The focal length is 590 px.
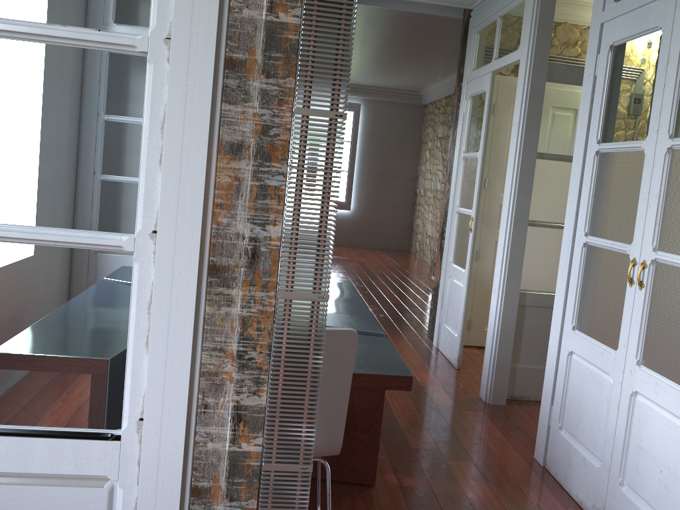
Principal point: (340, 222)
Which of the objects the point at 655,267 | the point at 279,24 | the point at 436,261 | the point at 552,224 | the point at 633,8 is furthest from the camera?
the point at 436,261

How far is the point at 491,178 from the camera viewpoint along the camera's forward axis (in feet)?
16.0

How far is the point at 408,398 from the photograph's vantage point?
370 centimetres

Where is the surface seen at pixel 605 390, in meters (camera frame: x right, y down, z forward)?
(1.14, 0.72, 2.51)

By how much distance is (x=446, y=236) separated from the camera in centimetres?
486

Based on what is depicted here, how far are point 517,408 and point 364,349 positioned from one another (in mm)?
1785

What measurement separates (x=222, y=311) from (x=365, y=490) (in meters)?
1.64

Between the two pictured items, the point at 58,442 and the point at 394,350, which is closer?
the point at 58,442

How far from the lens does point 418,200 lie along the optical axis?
10927 mm

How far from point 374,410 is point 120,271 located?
62.7 inches

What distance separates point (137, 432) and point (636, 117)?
2246 mm

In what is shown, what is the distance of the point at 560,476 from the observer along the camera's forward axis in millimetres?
2792

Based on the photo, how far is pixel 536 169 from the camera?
147 inches

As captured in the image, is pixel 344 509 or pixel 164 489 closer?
pixel 164 489

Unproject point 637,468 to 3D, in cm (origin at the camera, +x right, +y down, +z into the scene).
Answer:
(114, 95, 226)

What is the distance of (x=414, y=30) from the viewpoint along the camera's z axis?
6463mm

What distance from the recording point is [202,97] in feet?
4.14

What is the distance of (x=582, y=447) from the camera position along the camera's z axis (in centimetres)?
266

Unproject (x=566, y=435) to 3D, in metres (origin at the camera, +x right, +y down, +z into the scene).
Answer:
(1.07, 1.01, 2.79)

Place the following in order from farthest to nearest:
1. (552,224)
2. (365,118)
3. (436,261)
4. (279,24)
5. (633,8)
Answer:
1. (365,118)
2. (436,261)
3. (552,224)
4. (633,8)
5. (279,24)

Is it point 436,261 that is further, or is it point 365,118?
point 365,118

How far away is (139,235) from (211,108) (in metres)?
0.32

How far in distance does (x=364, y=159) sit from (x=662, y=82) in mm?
8808
